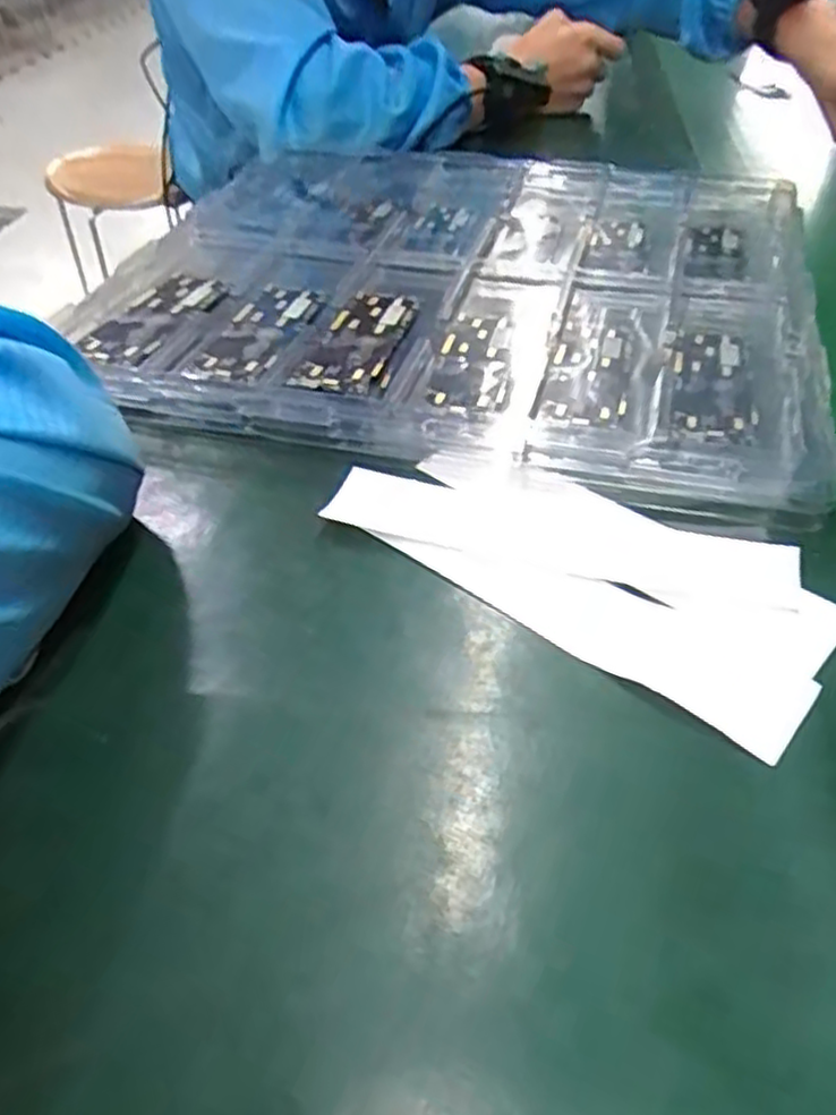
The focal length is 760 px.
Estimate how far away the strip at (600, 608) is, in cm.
33.8
